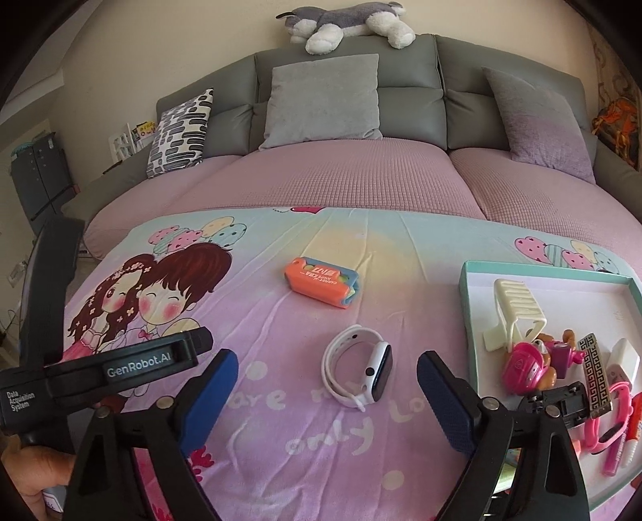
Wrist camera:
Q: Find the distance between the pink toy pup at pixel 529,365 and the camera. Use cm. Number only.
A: 11
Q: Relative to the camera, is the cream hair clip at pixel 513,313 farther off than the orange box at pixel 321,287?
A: no
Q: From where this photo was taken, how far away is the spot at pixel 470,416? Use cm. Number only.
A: 6
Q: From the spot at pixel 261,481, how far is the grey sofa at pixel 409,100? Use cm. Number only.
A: 99
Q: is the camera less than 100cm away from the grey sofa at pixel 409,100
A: yes
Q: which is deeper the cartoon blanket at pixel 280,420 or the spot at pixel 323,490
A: cartoon blanket at pixel 280,420
